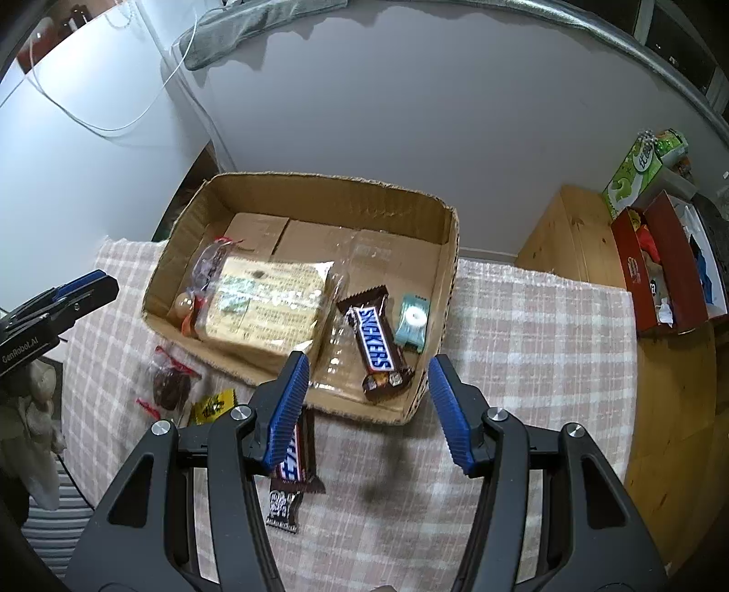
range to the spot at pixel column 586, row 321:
211 mm
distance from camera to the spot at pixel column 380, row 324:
210 mm
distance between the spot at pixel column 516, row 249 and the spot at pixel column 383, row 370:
908 mm
